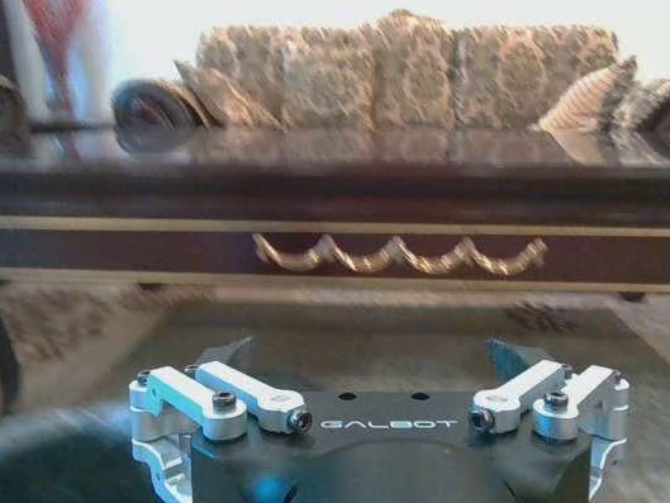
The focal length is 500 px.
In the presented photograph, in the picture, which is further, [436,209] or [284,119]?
[284,119]

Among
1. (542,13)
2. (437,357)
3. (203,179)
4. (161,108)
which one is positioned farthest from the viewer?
(542,13)

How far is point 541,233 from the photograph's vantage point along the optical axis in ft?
2.48

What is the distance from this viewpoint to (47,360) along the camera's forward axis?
1194 millimetres

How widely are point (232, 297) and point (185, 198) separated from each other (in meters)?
0.81

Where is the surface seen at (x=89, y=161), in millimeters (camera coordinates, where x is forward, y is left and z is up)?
(760, 376, 138)

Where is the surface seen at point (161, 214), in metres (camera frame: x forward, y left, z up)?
(0.797, 0.277, 0.059)

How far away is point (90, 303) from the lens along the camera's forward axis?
1514mm

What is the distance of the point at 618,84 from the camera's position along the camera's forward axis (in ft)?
6.25

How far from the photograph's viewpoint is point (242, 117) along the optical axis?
2.02m

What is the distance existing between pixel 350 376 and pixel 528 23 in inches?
79.69

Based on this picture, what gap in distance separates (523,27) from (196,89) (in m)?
1.54

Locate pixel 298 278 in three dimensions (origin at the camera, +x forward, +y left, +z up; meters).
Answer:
(0.816, 0.060, -0.043)

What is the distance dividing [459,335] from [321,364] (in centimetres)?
38.5

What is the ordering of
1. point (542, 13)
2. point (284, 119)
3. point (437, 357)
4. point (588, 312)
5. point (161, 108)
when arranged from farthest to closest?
point (542, 13) → point (284, 119) → point (161, 108) → point (588, 312) → point (437, 357)

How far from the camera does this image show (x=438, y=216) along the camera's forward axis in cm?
75.9

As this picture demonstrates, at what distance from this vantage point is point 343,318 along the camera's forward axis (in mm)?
1406

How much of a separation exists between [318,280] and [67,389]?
25.76 inches

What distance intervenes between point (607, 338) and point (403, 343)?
0.53 metres

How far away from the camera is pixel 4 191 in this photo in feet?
2.63

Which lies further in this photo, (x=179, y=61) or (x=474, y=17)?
(x=474, y=17)

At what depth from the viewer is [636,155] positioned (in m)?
0.85

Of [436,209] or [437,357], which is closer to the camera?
[436,209]
